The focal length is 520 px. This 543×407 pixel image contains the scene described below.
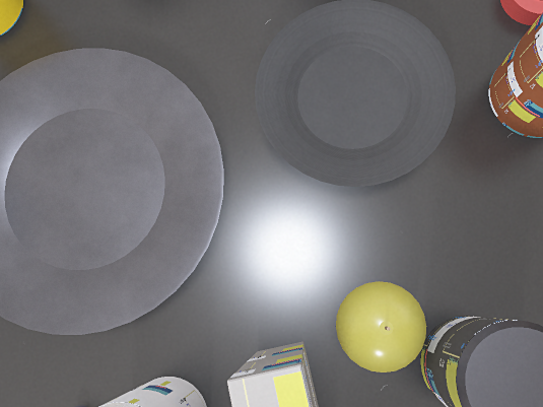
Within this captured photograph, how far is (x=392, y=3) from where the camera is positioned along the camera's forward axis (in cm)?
47.9

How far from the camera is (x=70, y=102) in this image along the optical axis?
0.475 meters

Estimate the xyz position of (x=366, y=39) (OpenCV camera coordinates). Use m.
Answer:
(0.084, -0.145, 0.466)

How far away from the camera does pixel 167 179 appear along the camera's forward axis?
0.457 meters

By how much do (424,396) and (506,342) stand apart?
12.4cm

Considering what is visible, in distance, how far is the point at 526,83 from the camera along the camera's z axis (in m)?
0.384

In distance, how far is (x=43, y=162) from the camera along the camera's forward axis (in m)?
0.469

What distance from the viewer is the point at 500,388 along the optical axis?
1.016 feet

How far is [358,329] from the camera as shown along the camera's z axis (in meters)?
0.372

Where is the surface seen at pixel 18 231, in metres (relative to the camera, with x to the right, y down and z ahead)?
(-0.222, 0.025, 0.458)

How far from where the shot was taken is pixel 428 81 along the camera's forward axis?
45.0cm

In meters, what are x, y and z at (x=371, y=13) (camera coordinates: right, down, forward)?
(0.088, -0.166, 0.461)

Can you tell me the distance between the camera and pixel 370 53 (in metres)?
0.467

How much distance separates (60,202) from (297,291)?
0.223 meters

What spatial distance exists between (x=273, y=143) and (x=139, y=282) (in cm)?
16.1

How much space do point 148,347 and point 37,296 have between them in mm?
104

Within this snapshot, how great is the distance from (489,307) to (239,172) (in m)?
0.235

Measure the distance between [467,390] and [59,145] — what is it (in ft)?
1.255
